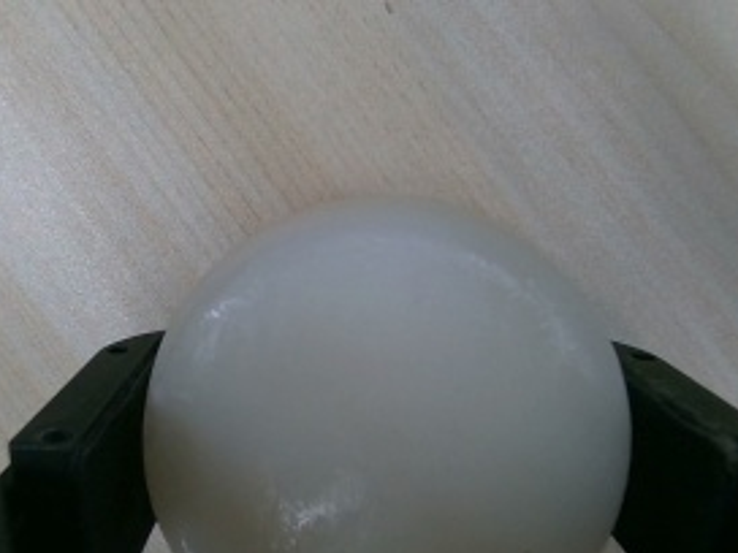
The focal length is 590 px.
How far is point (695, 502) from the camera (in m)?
0.068
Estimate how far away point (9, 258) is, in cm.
10.8
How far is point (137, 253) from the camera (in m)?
0.107
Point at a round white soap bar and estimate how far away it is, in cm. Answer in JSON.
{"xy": [389, 429], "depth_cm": 7.1}
